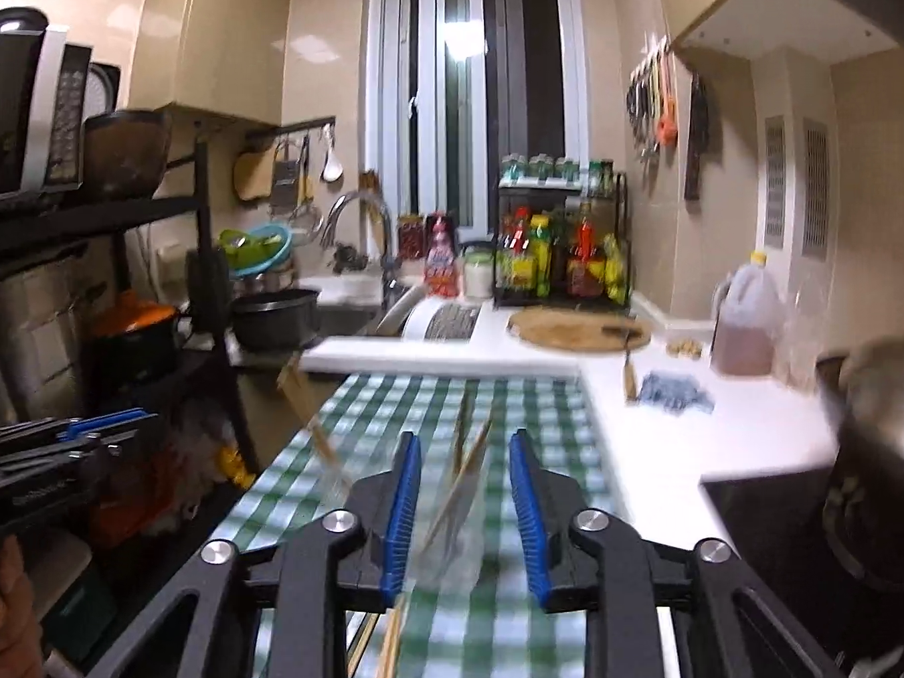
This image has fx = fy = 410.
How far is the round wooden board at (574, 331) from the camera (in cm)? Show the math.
Real span ≈ 34.0 cm
Edge pixels: (507, 326), (648, 337)
Span in the image = √((648 − 507)² + (337 − 326)²) = 141 px
Depth = focal length × real span ÷ span in the image = 410 × 34.0 ÷ 141 = 98.9 cm
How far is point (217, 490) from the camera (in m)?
0.91
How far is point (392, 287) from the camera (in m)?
1.24
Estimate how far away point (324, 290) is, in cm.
142.7
